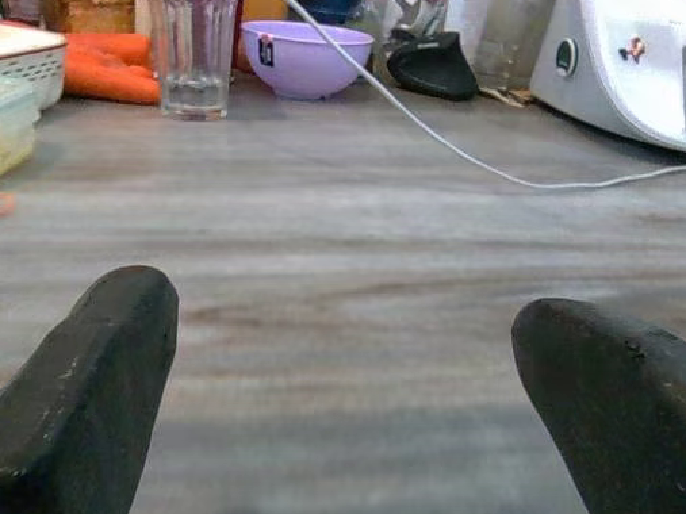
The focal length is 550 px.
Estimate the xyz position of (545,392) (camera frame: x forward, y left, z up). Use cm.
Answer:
(9.7, -3.5, -2.4)

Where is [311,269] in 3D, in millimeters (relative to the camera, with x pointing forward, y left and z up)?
(264, 15, -6)

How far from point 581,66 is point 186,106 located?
1.216 ft

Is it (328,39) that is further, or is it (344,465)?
(328,39)

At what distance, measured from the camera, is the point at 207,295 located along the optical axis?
23.4 cm

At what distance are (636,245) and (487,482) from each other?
23.4cm

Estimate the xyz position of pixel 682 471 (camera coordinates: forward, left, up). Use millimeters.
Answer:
(64, -39, -25)

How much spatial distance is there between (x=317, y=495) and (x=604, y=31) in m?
0.510

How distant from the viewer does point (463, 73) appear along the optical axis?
2.127 feet

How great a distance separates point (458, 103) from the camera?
0.638m

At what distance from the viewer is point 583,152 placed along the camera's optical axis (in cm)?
51.8

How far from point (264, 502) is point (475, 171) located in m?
0.332

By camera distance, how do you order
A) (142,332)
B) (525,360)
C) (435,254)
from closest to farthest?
(142,332) < (525,360) < (435,254)

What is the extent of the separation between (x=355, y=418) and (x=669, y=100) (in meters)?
0.470

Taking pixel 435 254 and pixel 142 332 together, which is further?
pixel 435 254

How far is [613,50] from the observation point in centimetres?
50.7

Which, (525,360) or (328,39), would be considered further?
(328,39)

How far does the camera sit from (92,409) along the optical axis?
0.207ft

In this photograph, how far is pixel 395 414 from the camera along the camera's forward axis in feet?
0.608

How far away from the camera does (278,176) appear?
0.368 meters

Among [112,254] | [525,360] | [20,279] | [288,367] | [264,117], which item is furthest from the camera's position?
[264,117]

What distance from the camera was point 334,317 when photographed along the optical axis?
9.12 inches

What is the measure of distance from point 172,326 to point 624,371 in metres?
0.073
